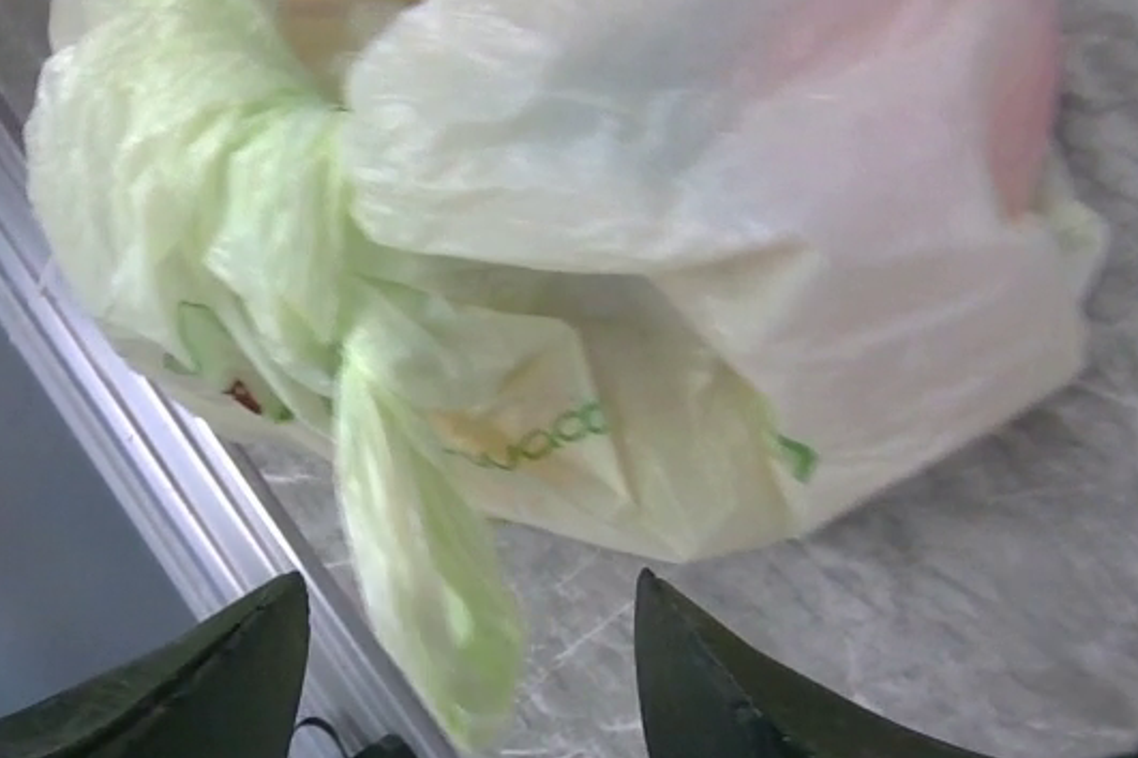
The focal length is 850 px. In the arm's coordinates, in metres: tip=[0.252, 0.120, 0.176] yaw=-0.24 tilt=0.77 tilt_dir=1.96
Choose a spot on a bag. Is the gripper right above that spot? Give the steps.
Bag: pixel (515, 206)
Spot straight below the gripper: (641, 481)
Gap right in the image ≈ 0.003 m
Gap up in the image ≈ 0.065 m
Image right, in the arm's axes = (cos(yaw), sin(yaw)) = (cos(-0.24), sin(-0.24)) = (0.971, -0.238)
Image up, in the arm's axes = (-sin(yaw), cos(yaw)) = (0.238, 0.971)
Move = gap right × image right + gap up × image up = 0.003 × (0.971, -0.238) + 0.065 × (0.238, 0.971) = (0.018, 0.062) m
New position = tip + move = (0.252, 0.120) + (0.018, 0.062) = (0.270, 0.182) m
Length of the move = √(0.018² + 0.062²) = 0.065 m
Lined up (within 0.02 m)? 0.065 ≥ 0.02, so no
